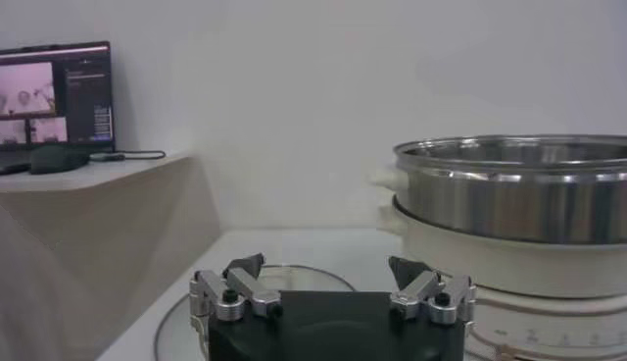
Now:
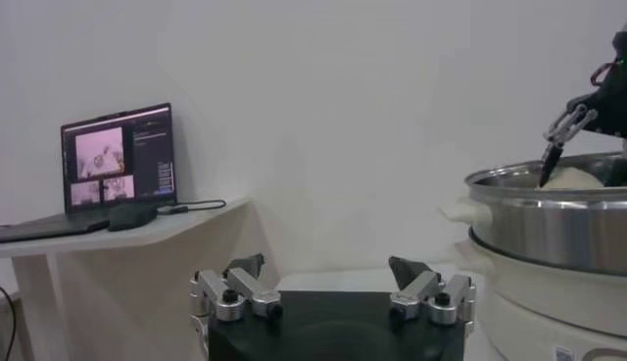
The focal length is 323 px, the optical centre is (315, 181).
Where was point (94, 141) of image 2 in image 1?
[18, 75]
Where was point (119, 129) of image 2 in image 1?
[48, 65]
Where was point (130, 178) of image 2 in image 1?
[62, 120]
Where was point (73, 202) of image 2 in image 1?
out of view
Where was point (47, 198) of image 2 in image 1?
out of view
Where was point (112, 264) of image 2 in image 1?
[41, 211]
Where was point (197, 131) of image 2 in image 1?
[140, 77]
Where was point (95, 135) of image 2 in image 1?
[20, 68]
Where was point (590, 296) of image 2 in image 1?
[478, 257]
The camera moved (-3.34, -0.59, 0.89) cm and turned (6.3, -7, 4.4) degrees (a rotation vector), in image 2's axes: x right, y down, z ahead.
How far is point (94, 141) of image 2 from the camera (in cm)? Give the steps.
Match in image 1: (18, 75)
Lens distortion: small
With the camera's turn undone = (18, 75) rotated by (-6.3, 7, -4.4) degrees = (85, 140)
Disparity in x = 85 − 94 = -9 px, too small to triangulate
Depth by eye ≈ 86.0 cm
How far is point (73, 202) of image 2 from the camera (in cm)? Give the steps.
Match in image 1: out of view, so can't triangulate
Depth by eye ≈ 87.1 cm
